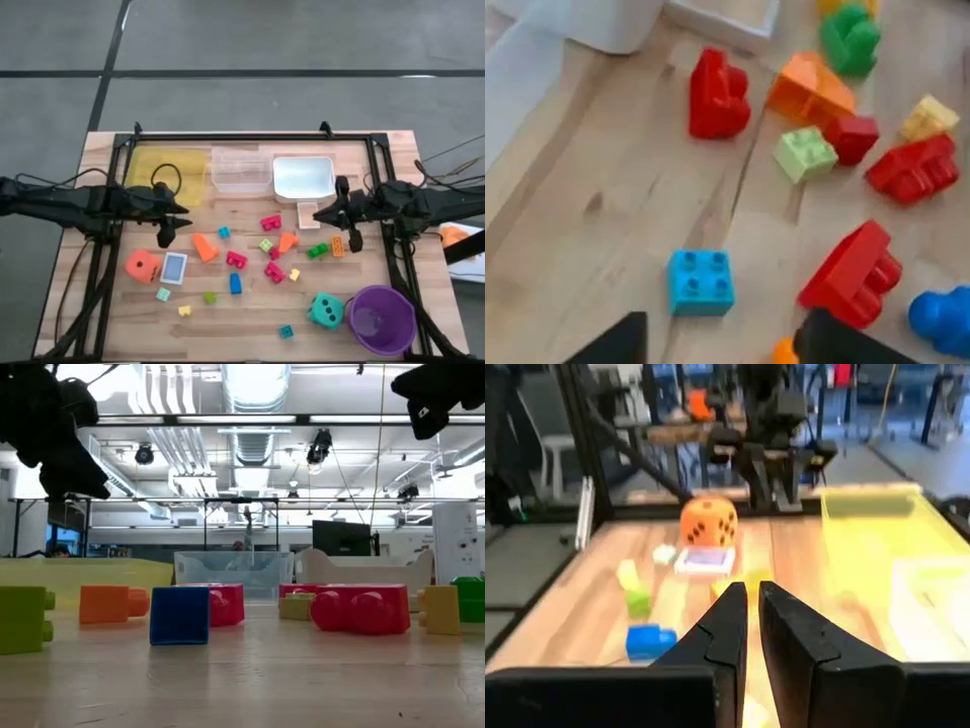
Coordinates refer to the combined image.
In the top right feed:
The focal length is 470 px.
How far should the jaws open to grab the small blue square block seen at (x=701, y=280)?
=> Close to 35 mm.
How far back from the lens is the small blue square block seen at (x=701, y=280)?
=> Close to 258 mm.
